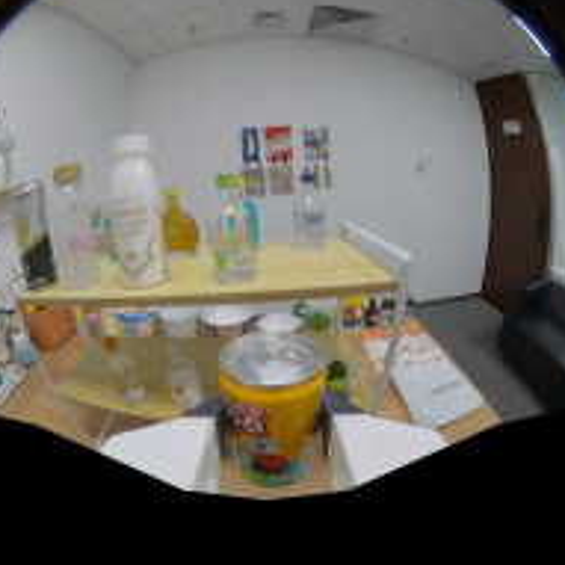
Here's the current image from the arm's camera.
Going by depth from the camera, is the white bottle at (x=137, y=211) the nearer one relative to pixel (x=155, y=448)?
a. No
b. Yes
a

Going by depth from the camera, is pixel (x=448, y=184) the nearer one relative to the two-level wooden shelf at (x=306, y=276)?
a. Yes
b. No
b

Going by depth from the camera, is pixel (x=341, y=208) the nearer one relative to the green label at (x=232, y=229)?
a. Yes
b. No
b

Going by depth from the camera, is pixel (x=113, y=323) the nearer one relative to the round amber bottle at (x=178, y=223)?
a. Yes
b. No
b

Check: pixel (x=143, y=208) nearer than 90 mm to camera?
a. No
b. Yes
a

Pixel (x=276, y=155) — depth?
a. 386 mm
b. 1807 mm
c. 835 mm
b

